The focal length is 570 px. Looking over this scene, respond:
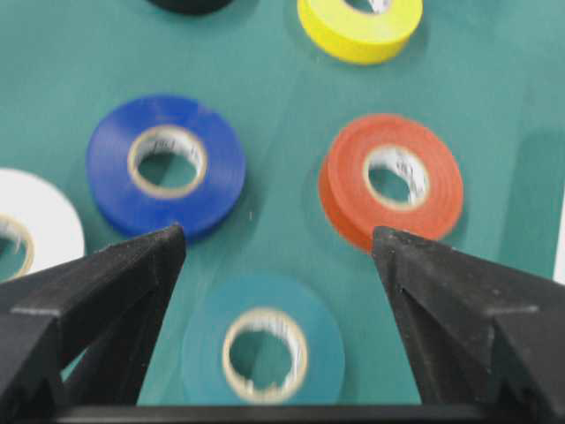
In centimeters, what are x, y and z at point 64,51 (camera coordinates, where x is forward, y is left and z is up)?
(30.7, 11.5, 9.1)

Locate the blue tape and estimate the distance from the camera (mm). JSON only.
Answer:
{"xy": [166, 164], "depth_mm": 293}

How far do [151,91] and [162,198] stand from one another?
7.5cm

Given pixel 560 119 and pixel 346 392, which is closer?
pixel 346 392

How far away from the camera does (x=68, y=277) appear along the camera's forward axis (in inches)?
4.16

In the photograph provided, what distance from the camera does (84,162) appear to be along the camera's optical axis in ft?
0.93

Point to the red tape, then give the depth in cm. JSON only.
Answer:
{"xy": [390, 181], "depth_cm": 31.7}

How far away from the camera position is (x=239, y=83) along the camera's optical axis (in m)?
0.32

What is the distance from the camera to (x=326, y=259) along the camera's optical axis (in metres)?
0.29

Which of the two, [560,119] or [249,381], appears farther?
[560,119]

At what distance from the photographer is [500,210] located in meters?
0.32

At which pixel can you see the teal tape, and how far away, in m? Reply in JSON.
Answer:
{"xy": [263, 352], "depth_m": 0.264}

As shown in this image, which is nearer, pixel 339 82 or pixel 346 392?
pixel 346 392

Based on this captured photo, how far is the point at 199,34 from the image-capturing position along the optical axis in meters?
0.33

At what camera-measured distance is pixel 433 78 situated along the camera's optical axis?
0.35m

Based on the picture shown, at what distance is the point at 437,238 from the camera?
1.007ft

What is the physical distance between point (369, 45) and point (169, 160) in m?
0.13

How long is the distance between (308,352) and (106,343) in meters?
0.14

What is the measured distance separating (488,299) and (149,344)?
0.244ft

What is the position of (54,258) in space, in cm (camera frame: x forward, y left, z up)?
(24.4, 9.6, -1.6)
